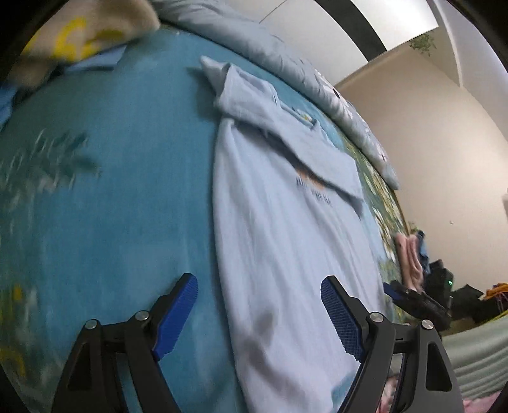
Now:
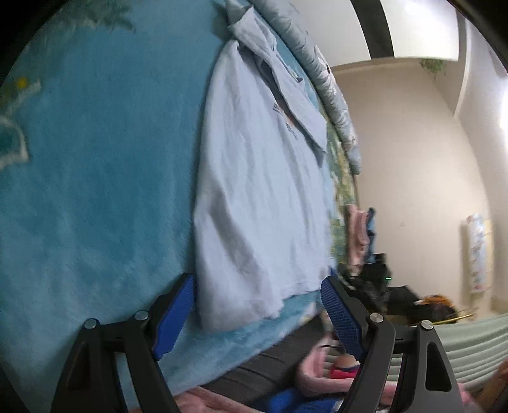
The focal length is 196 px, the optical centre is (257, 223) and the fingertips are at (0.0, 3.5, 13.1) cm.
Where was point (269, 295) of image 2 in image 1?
[317, 410]
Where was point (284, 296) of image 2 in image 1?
[334, 389]
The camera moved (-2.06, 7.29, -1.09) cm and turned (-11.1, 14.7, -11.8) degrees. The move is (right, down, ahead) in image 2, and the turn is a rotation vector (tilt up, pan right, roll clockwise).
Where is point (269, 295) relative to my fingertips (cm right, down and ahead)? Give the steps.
Match in image 1: (317, 410)
Lens distortion: too large to triangulate
Depth ~ 14.0 cm
Right of the camera ~ 0.9 cm
Down from the camera ~ 5.4 cm
Offset = (right, down, depth) - fingertips = (0.9, 5.4, 14.0) - (0.0, 3.5, 13.1) = (0.9, 1.9, 0.9) cm
If I closed now, would that point be between the fingertips? no
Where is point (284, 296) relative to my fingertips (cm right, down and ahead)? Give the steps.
Match in image 1: (334, 389)
Lens distortion: too large to triangulate
Depth ~ 20.3 cm
Right of the camera ~ 3.0 cm
Down from the camera ~ 8.1 cm
Offset = (right, down, depth) - fingertips = (3.0, 8.1, 20.3) - (0.0, 3.5, 13.1) = (3.0, 4.6, 7.2) cm
If I closed now, would that point be between the fingertips? no
